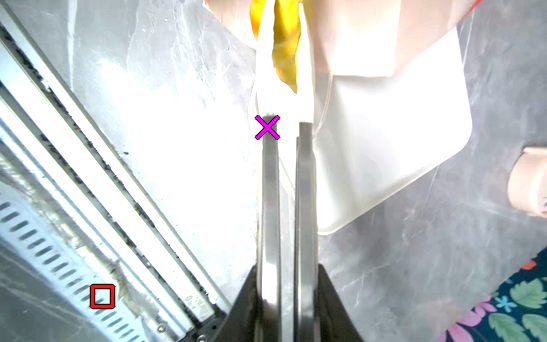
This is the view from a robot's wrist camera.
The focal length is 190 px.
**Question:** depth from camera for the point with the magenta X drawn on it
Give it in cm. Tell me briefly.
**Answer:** Approximately 8.5 centimetres.

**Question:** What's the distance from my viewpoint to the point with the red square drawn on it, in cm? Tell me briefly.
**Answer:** I'd estimate 22.4 centimetres.

